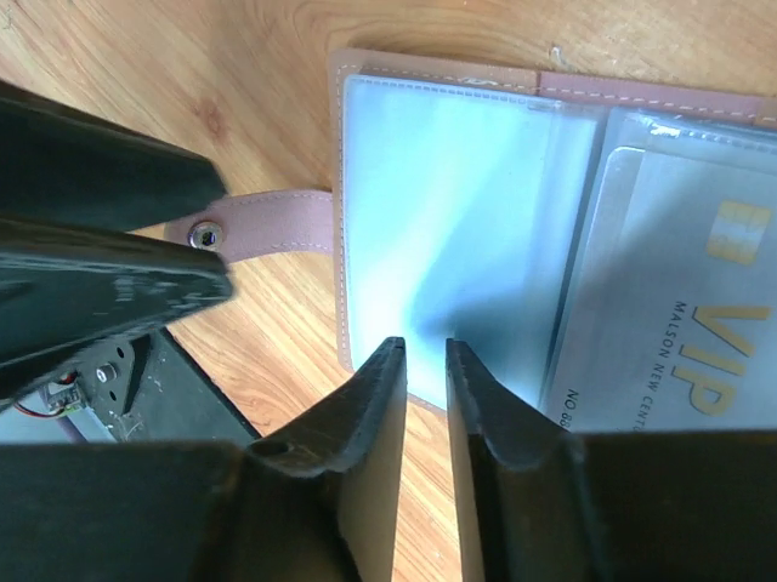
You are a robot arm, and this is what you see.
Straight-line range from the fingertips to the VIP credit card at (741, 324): 0.083 m.
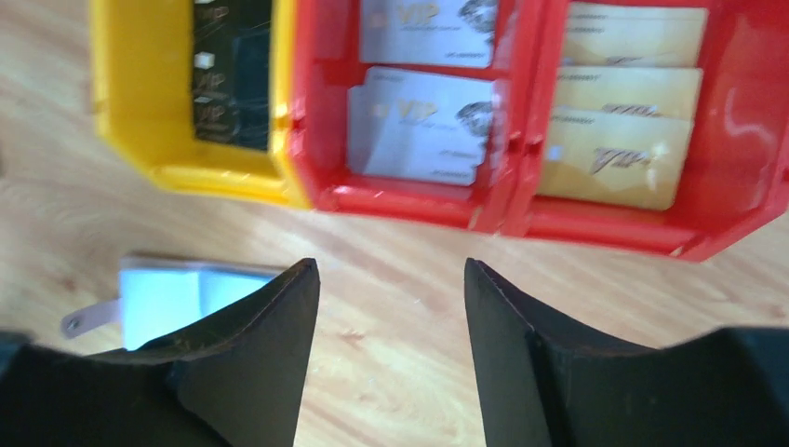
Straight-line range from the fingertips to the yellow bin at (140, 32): 0.221 m.
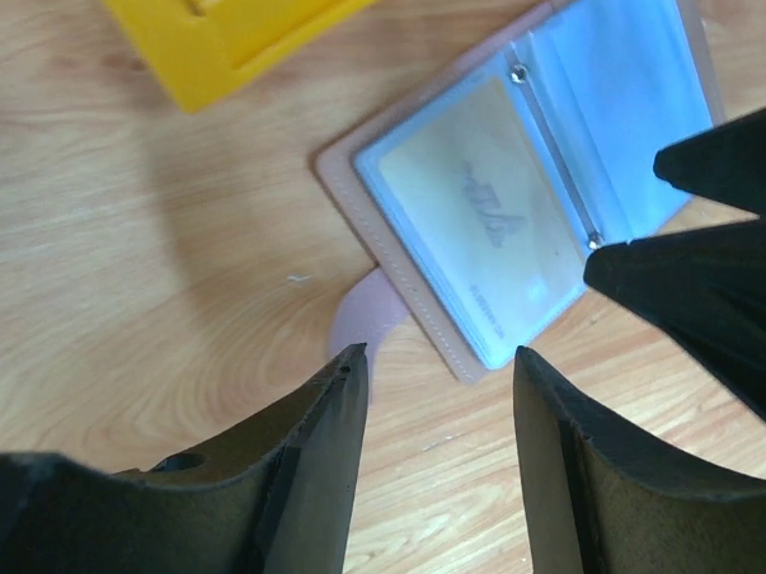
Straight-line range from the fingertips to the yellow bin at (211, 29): 0.094 m.
